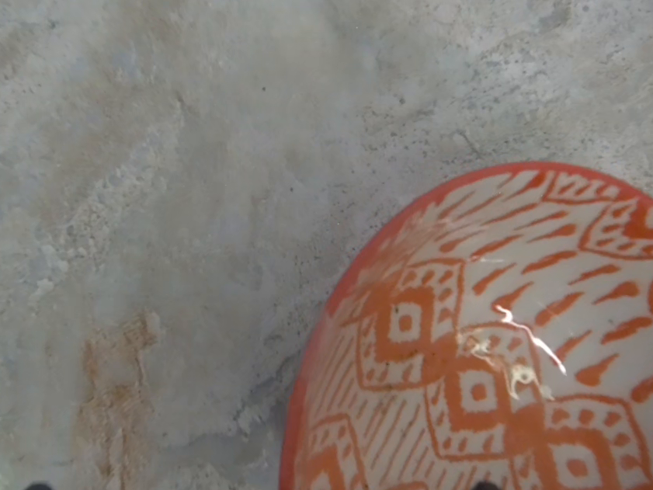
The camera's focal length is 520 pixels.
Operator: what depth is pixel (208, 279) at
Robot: 14.3 centimetres
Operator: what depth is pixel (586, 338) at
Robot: 15.7 centimetres
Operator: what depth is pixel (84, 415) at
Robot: 13.0 centimetres
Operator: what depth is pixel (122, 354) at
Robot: 13.4 centimetres
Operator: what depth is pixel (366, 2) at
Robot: 16.6 centimetres
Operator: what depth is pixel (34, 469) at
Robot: 12.5 centimetres
